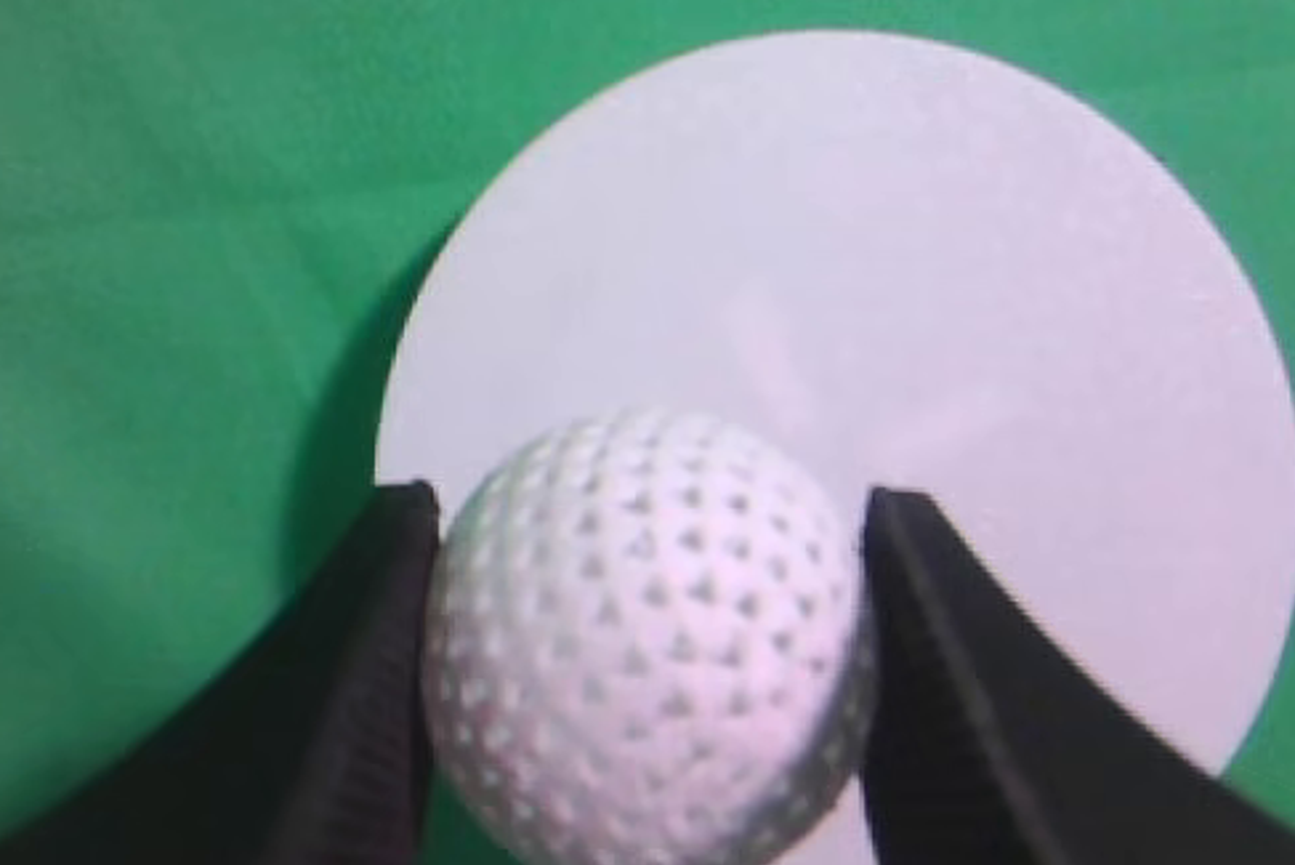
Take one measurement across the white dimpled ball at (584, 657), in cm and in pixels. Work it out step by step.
Actual size ≈ 3.5 cm
Edges: (426, 657), (870, 657)
Size in pixels = 870 - 426 = 444 px
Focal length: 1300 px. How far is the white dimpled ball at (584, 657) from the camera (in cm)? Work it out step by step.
Depth = focal length · actual size / size in pixels = 1300 · 3.5 / 444 = 10.2 cm
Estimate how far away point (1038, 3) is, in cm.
18.7
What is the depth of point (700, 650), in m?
0.10
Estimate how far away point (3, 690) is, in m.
0.20
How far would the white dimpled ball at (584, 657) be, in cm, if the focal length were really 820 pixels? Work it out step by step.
Depth = focal length · actual size / size in pixels = 820 · 3.5 / 444 = 6.5 cm
